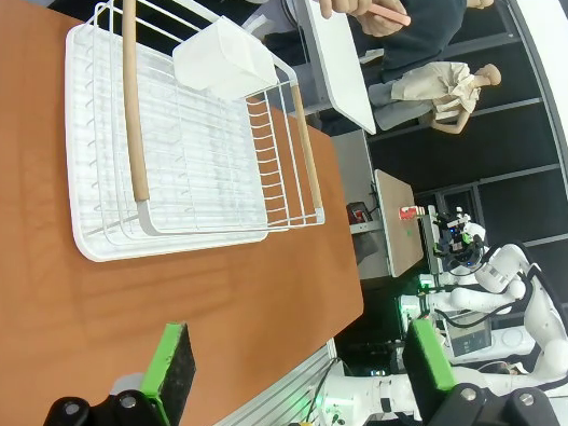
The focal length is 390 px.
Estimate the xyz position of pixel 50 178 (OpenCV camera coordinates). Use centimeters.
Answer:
(-26.0, -4.0, 38.0)

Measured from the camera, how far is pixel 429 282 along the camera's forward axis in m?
2.77

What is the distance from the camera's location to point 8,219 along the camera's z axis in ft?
1.06

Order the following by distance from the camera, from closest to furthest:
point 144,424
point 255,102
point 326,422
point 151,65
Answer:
point 144,424, point 151,65, point 255,102, point 326,422

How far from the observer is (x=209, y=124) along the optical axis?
2.214ft

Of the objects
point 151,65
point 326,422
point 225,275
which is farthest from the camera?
point 326,422

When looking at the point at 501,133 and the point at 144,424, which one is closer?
the point at 144,424

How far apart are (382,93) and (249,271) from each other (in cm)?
274.0

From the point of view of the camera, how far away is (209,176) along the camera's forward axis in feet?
2.11

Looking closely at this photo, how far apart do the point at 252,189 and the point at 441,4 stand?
6.545ft

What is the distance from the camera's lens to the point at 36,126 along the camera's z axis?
1.218 feet

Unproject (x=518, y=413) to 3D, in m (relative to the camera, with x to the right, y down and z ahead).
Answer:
(0.065, 0.056, 0.085)

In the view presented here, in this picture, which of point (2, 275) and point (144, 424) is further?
point (2, 275)

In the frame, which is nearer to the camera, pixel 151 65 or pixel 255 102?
pixel 151 65

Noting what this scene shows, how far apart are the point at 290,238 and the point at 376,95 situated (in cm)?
256.9

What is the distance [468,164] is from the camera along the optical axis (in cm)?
446.9

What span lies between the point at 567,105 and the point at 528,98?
0.56 m

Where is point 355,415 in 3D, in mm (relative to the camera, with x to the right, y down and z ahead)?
(200, 576, 996)

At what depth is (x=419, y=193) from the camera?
4856 mm

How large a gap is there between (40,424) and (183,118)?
489 millimetres

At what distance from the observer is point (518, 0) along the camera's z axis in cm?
371.3

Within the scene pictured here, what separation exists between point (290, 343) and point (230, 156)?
1.283ft

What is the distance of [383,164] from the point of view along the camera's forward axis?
201.78 inches
